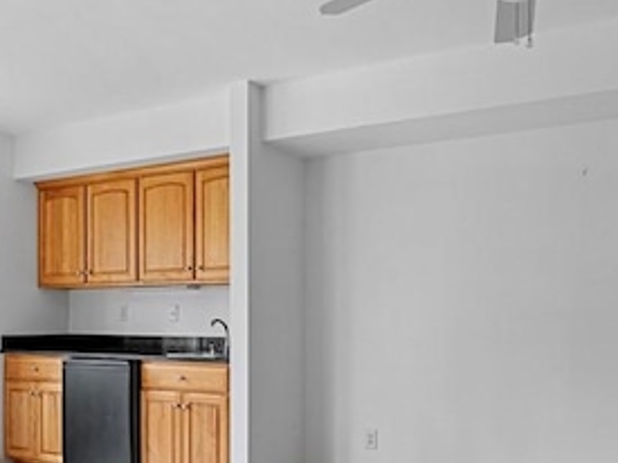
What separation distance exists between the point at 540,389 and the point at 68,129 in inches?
144

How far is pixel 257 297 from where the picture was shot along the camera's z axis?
4281 mm

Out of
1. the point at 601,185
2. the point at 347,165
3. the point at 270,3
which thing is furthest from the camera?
the point at 347,165

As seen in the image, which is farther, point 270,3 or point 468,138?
point 468,138

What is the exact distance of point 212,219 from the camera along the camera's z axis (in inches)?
189

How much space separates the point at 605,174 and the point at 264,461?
8.20 feet

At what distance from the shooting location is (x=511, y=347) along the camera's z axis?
4.12 meters

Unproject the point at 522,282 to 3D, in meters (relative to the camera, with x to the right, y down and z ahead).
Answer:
(1.20, 0.30, 4.13)

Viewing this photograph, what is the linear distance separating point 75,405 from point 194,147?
6.33 ft

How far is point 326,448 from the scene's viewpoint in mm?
4604

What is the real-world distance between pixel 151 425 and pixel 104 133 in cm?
204

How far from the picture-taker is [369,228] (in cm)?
461

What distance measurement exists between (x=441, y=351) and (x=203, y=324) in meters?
1.79

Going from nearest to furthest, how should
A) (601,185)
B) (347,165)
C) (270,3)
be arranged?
1. (270,3)
2. (601,185)
3. (347,165)

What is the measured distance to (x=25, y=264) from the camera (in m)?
5.54

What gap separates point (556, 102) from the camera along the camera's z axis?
3.70 m

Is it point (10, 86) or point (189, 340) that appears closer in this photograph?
point (10, 86)

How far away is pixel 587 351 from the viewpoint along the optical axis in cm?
392

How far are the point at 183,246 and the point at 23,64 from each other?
4.97 feet

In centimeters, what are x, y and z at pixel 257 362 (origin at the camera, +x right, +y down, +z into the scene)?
(-31, 79, 425)

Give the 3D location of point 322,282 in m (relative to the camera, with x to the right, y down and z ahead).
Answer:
(0.08, 0.34, 4.73)

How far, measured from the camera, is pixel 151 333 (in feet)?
17.8
